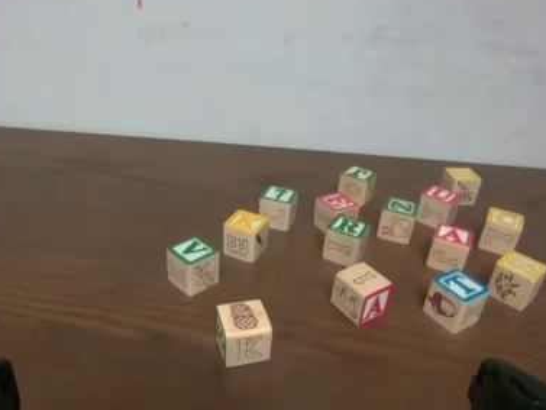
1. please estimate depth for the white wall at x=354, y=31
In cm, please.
Estimated at 55.2cm.
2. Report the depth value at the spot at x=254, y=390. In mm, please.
It's roughly 288mm from the lens.
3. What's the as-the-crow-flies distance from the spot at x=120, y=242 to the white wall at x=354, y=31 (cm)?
They're about 35.5cm apart.
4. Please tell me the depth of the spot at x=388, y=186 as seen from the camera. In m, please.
It's roughly 0.544m from the lens.
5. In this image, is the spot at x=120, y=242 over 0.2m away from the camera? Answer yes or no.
Yes.
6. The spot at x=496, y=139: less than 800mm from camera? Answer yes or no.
Yes.
